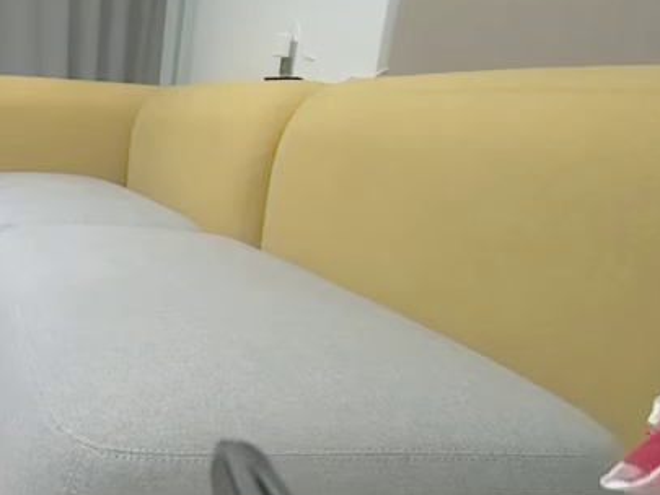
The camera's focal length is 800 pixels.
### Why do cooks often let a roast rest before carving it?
To keep the juices in

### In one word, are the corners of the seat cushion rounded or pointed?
Rounded

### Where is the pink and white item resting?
On the grey seat, at the right

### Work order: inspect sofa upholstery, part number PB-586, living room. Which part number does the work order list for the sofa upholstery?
The work order lists part number PB-586.

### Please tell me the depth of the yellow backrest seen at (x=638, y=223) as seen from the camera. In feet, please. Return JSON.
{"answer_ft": 3.1}

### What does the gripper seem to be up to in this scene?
Possibly tidying a sofa

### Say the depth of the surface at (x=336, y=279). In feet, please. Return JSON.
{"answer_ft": 4.8}

